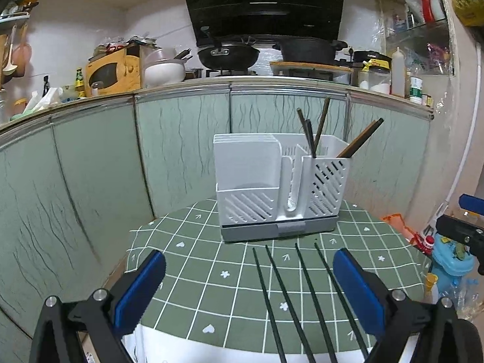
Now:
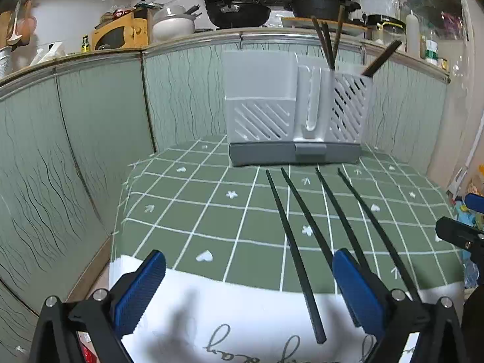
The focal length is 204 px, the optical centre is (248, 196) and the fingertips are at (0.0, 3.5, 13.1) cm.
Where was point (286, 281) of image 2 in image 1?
[266, 345]
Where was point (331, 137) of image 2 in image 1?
[310, 213]
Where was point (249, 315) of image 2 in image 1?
out of view
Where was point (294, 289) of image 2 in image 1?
[273, 351]
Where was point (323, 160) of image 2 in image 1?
[303, 233]
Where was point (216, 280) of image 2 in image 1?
[218, 346]
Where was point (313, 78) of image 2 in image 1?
[295, 167]
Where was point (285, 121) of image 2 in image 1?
[269, 205]
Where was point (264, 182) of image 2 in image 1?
[251, 261]
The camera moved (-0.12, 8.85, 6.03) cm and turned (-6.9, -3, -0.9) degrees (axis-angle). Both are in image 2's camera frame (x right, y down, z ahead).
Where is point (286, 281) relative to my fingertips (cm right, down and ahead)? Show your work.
In image 1: (266, 345)
Lens distortion: too large to triangulate
Depth: about 16.2 cm
Right of the camera: about 3.2 cm
Down from the camera: about 7.3 cm
From the fingertips = (right, down, depth) - fingertips = (3.2, 7.3, 16.2) - (0.0, 3.5, 13.1) = (3.2, 3.8, 3.1) cm
Between the fingers? no
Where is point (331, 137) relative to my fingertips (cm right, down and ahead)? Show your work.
In image 1: (310, 213)
Lens distortion: too large to triangulate
Depth: about 30.9 cm
Right of the camera: about 13.9 cm
Down from the camera: about -9.8 cm
From the fingertips = (right, down, depth) - fingertips = (13.9, -9.8, 30.9) - (0.0, 3.5, 13.1) = (13.9, -13.3, 17.8) cm
Between the fingers? no
